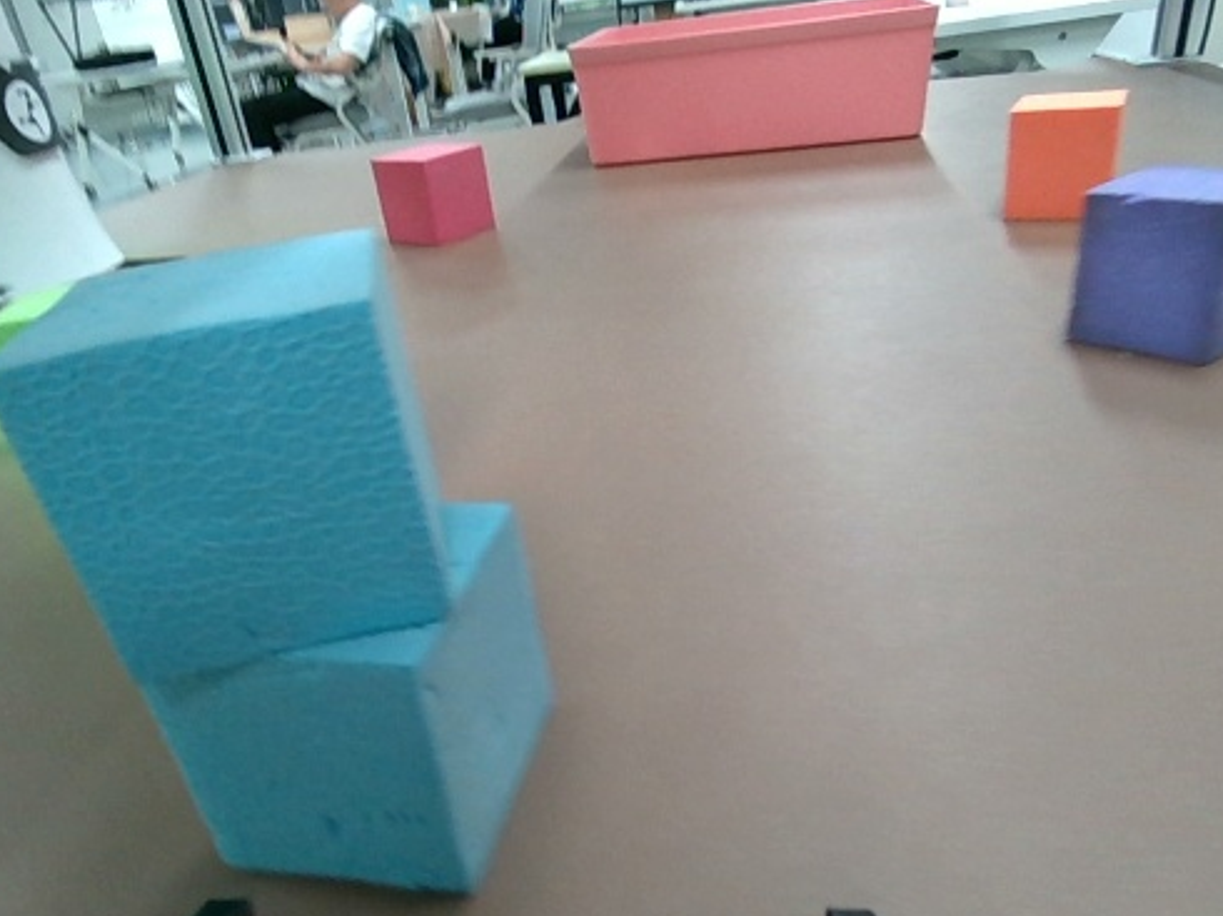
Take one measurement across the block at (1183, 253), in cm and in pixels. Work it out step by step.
Physical size ≈ 7.5 cm
Endpoints: (1163, 358), (1200, 169)
Size in the image = sqrt((1200 - 1163)^2 + (358 - 169)^2) = 193 px
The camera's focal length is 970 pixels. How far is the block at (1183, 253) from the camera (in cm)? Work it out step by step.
Depth = focal length * physical size / size in the image = 970 * 7.5 / 193 = 37.7 cm
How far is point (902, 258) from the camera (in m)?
0.547
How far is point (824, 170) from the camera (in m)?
0.780
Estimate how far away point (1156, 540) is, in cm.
28.1
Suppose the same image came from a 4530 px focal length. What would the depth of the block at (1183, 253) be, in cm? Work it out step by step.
Depth = focal length * physical size / size in the image = 4530 * 7.5 / 193 = 176.0 cm
